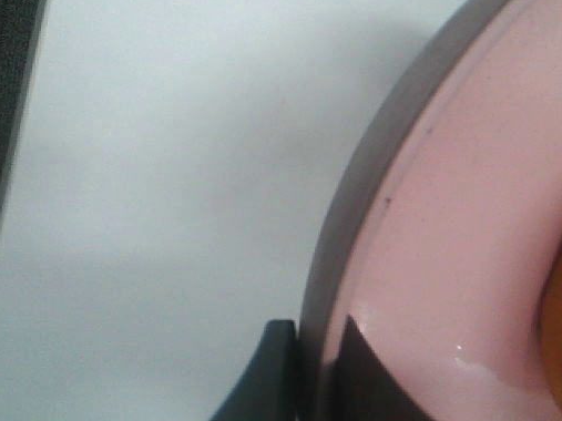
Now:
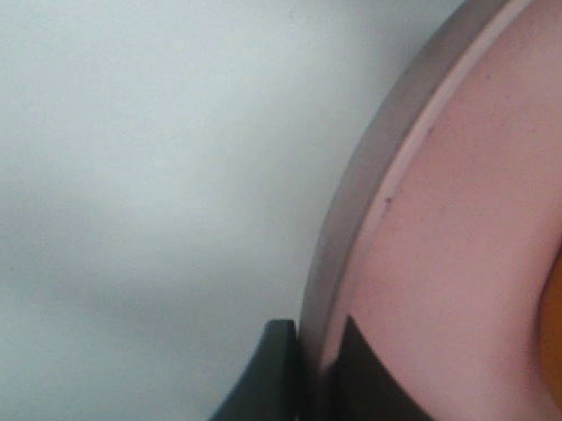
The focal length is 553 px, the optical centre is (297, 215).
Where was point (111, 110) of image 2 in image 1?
[337, 19]
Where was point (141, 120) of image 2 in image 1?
[357, 22]
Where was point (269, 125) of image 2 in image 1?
[441, 4]
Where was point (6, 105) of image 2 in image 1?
[269, 33]
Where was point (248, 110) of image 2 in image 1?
out of view
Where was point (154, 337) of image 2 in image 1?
hidden
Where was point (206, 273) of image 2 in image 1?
hidden
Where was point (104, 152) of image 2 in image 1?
[335, 55]
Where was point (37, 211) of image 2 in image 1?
[295, 114]
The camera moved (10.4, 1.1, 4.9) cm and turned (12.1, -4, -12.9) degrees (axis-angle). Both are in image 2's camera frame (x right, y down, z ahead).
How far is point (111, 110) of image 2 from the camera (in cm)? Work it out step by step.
Match in image 1: (337, 19)
Lens distortion: small
With the camera's turn undone = (337, 19) rotated by (-12.1, 4, 12.9) degrees = (402, 158)
Shift in x = 402 - 111 = 291 px
Pixels from centre = 402 - 297 = 105 px
Depth = (focal length * move right - pixels from centre * move ahead) / shift = (553 * 10.4 - 105 * 4.9) / 291 = (5751.2 - 514.5) / 291 = 5236.7 / 291 = 18.0 cm
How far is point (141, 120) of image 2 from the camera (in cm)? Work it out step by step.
Match in image 1: (357, 22)
Lens distortion: small
With the camera's turn undone = (357, 22) rotated by (-12.1, 4, 12.9) degrees = (420, 165)
Shift in x = 420 - 141 = 279 px
Pixels from centre = 420 - 297 = 123 px
Depth = (focal length * move right - pixels from centre * move ahead) / shift = (553 * 10.4 - 123 * 4.9) / 279 = (5751.2 - 602.7) / 279 = 5148.5 / 279 = 18.5 cm
